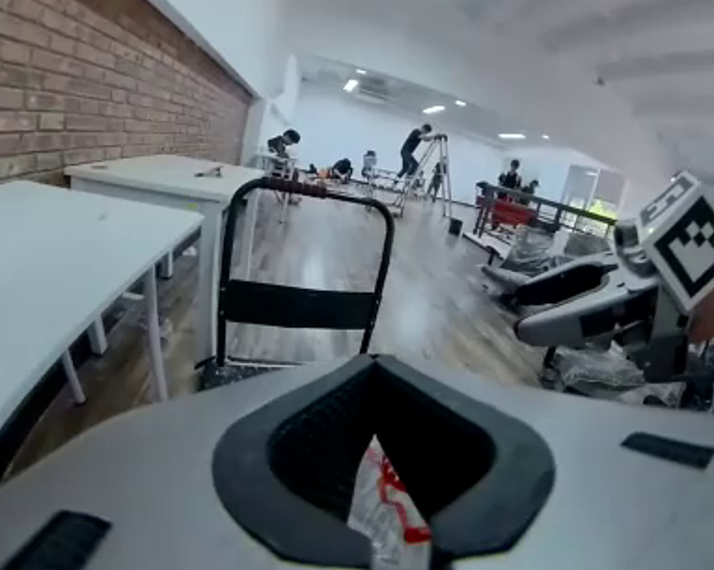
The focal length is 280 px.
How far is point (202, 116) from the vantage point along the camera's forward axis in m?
1.651

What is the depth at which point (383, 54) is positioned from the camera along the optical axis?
9.265 ft

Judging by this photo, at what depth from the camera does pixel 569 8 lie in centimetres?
180.8

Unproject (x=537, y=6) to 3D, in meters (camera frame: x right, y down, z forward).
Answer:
(2.304, -3.340, 2.016)

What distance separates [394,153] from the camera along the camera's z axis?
5.037 m

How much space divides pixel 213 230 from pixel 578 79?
18.949ft

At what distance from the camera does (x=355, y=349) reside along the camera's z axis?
1500 millimetres

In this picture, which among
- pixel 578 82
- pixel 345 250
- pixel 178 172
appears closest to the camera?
pixel 178 172

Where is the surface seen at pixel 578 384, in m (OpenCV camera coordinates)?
(1.052, 0.533, 1.158)

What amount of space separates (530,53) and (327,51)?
10.364ft

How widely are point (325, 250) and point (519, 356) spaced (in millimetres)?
1864

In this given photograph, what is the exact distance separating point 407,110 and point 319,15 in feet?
8.598

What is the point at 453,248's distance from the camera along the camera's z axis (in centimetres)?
379.8

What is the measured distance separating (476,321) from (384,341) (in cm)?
82.9

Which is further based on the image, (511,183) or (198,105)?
(511,183)

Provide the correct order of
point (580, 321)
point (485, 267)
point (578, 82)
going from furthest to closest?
1. point (578, 82)
2. point (485, 267)
3. point (580, 321)

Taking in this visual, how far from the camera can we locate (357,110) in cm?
463.3

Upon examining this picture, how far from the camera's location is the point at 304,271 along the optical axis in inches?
87.23

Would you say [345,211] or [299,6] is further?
[345,211]

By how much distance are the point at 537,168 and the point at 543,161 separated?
0.172 meters

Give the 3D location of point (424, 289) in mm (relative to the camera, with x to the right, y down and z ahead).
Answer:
(565, 49, 2363)

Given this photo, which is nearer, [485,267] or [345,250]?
[485,267]

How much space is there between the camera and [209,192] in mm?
768
